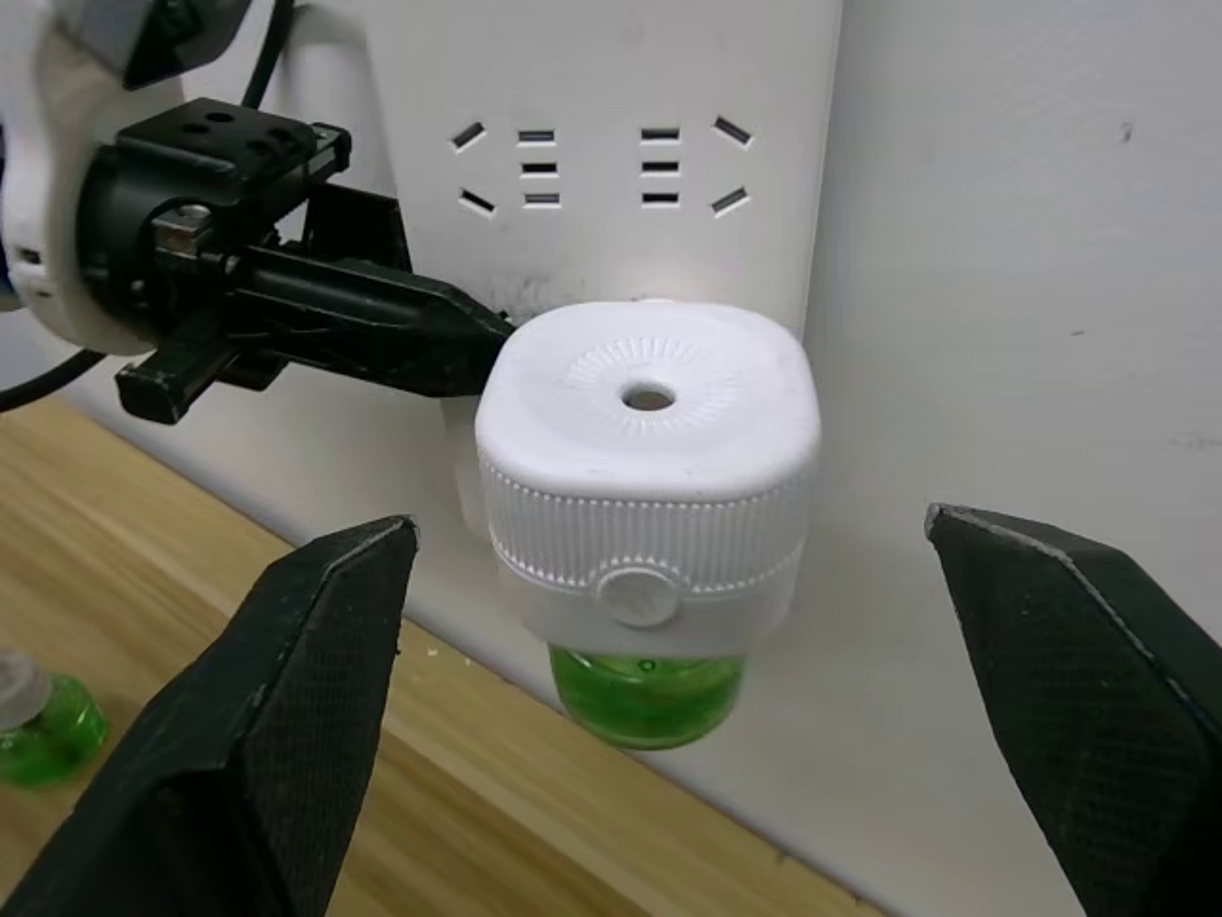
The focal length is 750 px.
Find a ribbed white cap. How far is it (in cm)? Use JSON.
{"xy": [646, 430], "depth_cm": 11.0}
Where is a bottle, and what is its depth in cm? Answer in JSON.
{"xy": [52, 726], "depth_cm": 32.6}
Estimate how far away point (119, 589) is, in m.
0.42
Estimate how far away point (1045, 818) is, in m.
0.08
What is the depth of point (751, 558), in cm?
10.7
